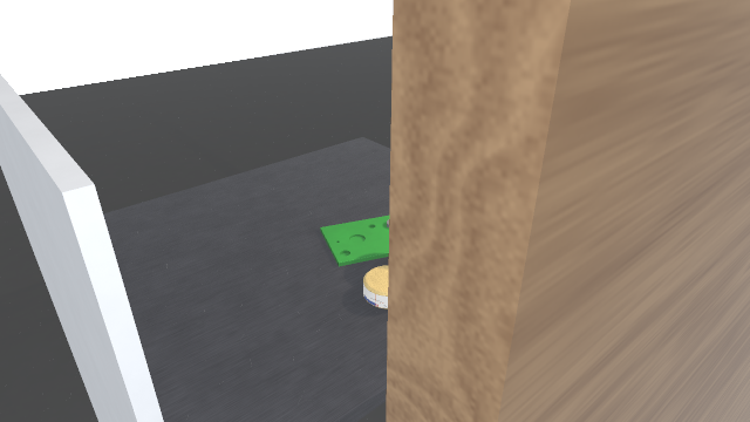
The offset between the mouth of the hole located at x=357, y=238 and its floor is 4 millimeters.
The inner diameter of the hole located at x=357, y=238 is 33 millimeters.
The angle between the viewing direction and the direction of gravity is 61 degrees.
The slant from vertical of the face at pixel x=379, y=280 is 90 degrees.
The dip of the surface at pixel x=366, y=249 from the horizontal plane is 1 degree.
